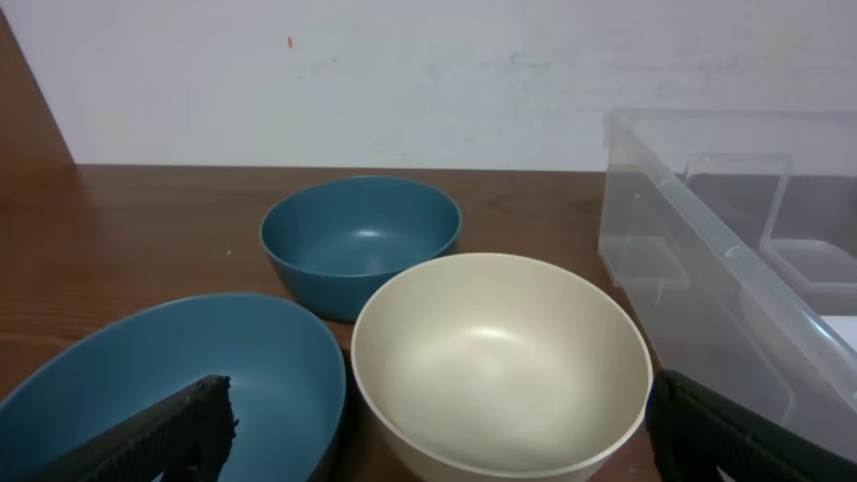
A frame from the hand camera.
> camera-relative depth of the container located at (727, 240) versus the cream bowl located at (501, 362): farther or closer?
Closer
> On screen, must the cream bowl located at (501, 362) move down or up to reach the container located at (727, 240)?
Up
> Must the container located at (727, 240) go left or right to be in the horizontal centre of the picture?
Left
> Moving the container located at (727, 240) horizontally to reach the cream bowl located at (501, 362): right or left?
Left
